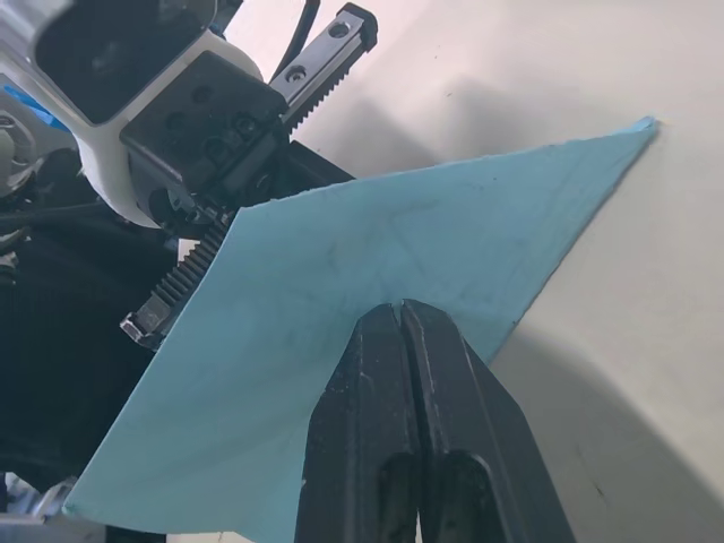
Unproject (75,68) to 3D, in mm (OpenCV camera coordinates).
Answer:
(-61, -43, 93)

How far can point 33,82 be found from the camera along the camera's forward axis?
9.4 cm

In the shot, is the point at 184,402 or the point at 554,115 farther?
the point at 554,115

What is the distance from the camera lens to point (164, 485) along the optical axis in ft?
0.284

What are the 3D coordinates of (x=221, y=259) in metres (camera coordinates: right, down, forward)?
(-0.026, -0.002, 0.083)

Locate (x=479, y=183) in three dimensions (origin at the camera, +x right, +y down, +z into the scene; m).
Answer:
(0.024, -0.018, 0.093)

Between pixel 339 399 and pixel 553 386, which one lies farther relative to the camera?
pixel 553 386

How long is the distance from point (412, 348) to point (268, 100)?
7.7 centimetres

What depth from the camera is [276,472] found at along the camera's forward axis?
0.098 meters

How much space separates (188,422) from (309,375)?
25 millimetres

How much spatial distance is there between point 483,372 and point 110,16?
4.00 inches

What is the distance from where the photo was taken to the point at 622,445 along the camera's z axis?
8.3cm

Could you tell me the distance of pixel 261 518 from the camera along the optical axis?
0.101 m

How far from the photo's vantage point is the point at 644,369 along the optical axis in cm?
8.5

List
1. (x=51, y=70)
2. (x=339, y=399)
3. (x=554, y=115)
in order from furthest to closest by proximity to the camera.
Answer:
(x=554, y=115) → (x=51, y=70) → (x=339, y=399)

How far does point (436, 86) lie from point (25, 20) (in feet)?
0.436

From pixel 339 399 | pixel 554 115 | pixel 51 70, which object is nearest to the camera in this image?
pixel 339 399

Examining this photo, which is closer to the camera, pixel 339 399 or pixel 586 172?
pixel 339 399

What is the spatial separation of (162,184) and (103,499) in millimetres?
73

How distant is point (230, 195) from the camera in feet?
0.365

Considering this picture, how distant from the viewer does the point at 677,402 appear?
80mm

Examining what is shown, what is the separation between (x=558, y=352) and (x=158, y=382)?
3.27 inches

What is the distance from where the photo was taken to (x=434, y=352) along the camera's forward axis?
0.071 m
